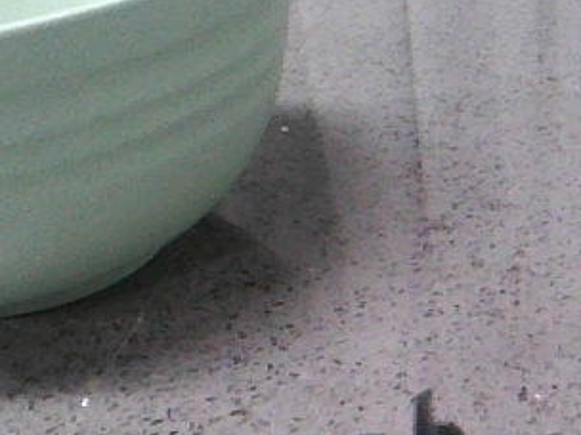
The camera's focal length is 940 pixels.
> the depth at pixel x=413, y=123 (cm)?
38.3 centimetres.
> Can you estimate how far pixel x=434, y=180 is from pixel x=413, y=123 (cm)?
5.4 centimetres.
> Could you figure out which of pixel x=132, y=50 and pixel x=383, y=151 is farther away?
Pixel x=383, y=151.
> Can you measure pixel x=18, y=12 to pixel x=383, y=151 (cm)?
15.0 centimetres.
> How far is pixel x=337, y=266 from where the picture was taken (cm)?
29.3 centimetres.
> Check whether the distance from the camera to pixel x=18, y=12 is below 20 centimetres. Reply YES or NO.
NO.
